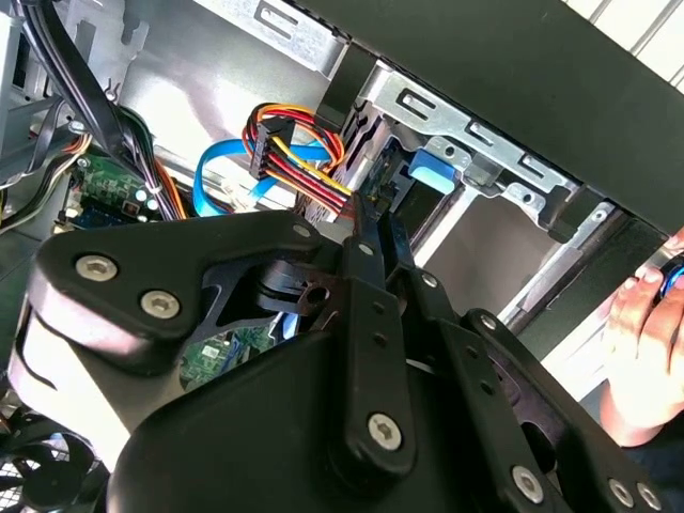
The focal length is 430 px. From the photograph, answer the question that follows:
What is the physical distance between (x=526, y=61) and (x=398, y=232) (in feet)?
0.211

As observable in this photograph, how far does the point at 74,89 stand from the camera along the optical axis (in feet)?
0.537

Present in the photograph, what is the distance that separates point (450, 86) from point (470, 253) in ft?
0.489

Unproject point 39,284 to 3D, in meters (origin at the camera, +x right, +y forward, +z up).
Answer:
(-0.049, 0.067, -0.005)

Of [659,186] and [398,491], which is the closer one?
[398,491]

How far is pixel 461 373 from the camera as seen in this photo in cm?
8.8

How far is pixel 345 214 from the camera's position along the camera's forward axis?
15.4 centimetres

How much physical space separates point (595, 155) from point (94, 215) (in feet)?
0.986

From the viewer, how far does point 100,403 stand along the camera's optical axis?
2.60 inches

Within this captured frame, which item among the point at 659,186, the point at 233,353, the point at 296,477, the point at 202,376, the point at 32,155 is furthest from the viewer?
the point at 202,376

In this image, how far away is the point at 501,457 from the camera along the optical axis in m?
0.070

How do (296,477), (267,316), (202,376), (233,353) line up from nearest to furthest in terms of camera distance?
(296,477)
(267,316)
(233,353)
(202,376)

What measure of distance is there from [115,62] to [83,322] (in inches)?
7.97

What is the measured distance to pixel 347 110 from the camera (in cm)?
12.8

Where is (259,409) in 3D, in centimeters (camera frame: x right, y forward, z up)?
(-1.3, 6.9, -2.6)

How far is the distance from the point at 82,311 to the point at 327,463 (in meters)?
0.045

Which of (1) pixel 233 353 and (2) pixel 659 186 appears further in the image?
(1) pixel 233 353

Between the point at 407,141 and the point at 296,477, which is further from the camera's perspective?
the point at 407,141

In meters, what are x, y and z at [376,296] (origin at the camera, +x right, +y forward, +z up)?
(0.008, 0.099, -0.010)

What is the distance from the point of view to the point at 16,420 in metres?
0.339

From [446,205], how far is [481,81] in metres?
0.053

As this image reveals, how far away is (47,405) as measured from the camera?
77 mm

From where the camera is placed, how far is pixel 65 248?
0.237ft
